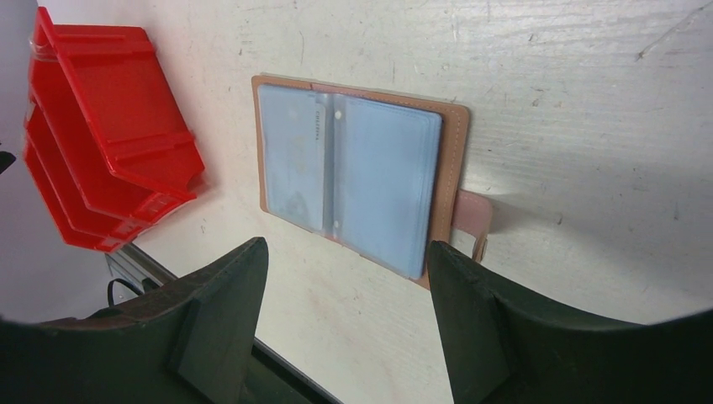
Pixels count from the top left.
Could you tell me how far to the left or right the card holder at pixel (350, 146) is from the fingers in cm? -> 0.1 centimetres right
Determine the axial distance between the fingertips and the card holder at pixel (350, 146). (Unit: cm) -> approx. 7.9 centimetres
